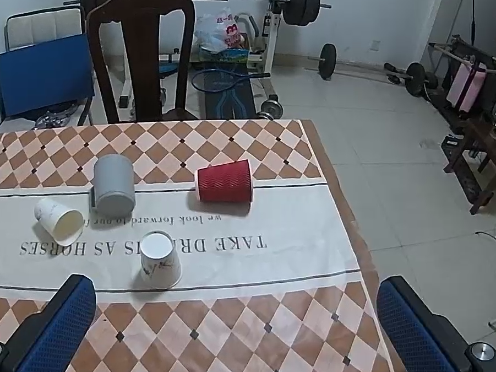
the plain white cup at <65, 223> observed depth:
55.9 cm.
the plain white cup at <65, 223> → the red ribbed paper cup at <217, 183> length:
29.8 cm.
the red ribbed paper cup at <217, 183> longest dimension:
10.5 cm.
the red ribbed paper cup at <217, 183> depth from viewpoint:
64.4 cm.
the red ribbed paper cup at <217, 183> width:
7.3 cm.
